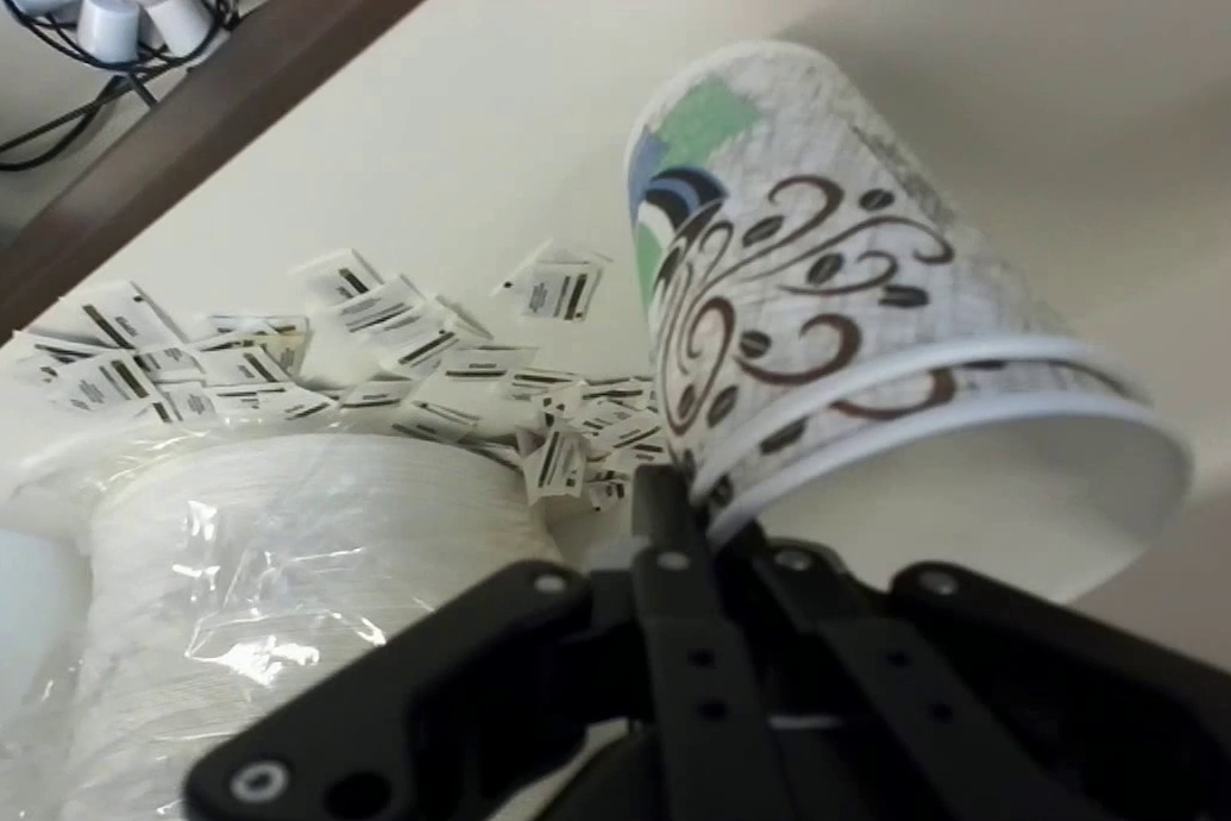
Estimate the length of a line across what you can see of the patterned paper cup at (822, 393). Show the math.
True span ≈ 6.8 cm
Endpoints: (704, 504), (985, 242)
Span in the image = sqrt((985 - 704)^2 + (504 - 242)^2) = 384 px
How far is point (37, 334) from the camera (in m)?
0.309
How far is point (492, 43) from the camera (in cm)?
22.7
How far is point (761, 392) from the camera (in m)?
0.145
